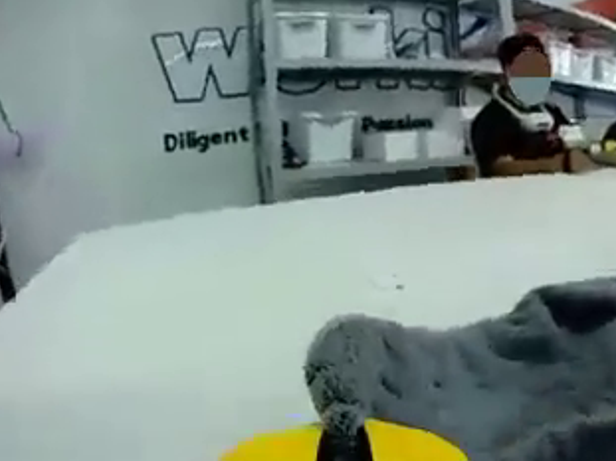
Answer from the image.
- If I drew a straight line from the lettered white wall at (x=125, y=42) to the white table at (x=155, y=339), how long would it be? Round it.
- ~95 in
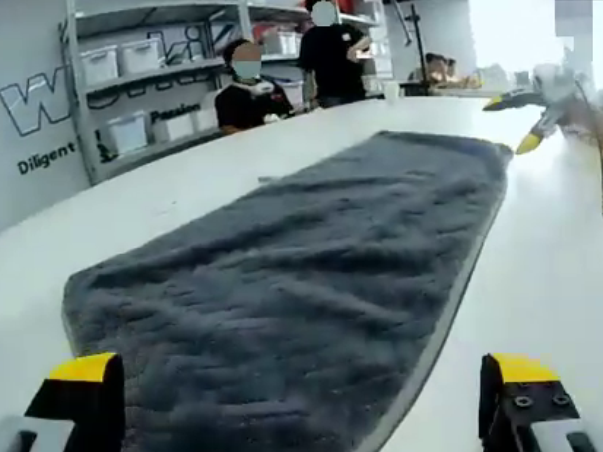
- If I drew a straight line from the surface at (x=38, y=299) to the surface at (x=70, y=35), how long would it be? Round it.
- ~78 in
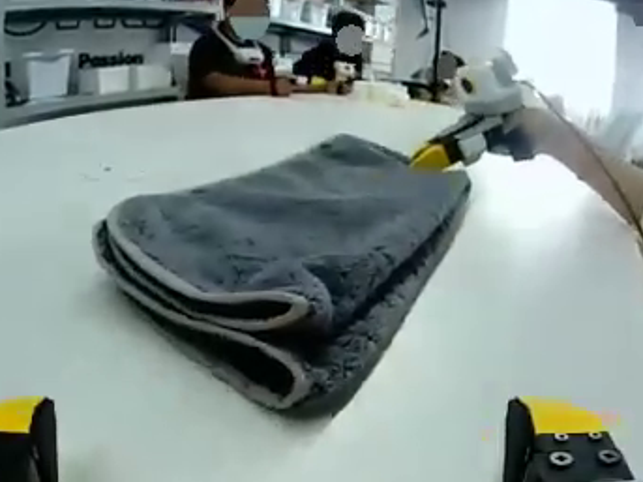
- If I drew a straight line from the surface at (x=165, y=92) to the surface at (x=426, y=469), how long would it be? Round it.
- ~97 in
